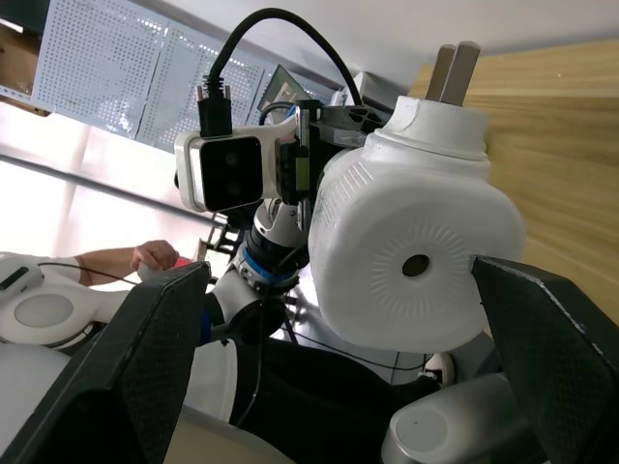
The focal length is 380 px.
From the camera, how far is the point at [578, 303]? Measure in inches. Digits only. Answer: 2.7
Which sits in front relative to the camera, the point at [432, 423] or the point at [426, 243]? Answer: point at [426, 243]
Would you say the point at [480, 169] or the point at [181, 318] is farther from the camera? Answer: point at [480, 169]
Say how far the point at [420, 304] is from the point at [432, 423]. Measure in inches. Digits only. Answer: 14.8
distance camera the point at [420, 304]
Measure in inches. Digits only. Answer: 4.7
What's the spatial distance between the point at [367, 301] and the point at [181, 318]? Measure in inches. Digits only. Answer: 2.3
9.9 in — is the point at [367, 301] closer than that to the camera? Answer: yep
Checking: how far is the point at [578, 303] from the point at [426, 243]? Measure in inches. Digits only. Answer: 1.7
